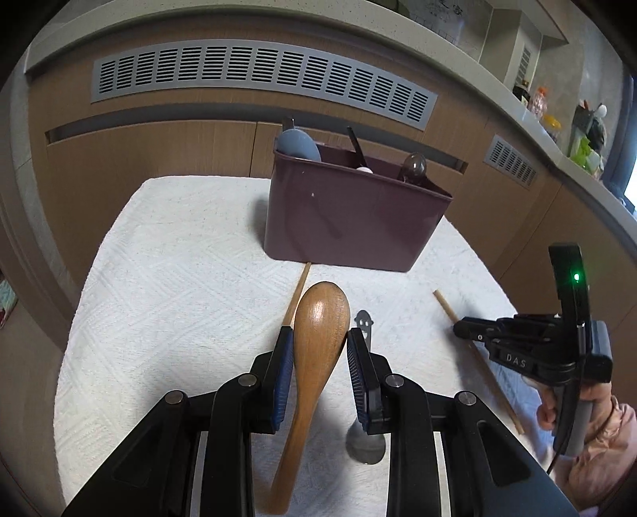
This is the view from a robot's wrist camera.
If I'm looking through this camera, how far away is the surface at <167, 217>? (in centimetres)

24.7

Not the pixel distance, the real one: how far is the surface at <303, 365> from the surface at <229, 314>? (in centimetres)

9.4

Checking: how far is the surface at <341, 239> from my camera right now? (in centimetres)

23.8

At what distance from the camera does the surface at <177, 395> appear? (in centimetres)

6.7

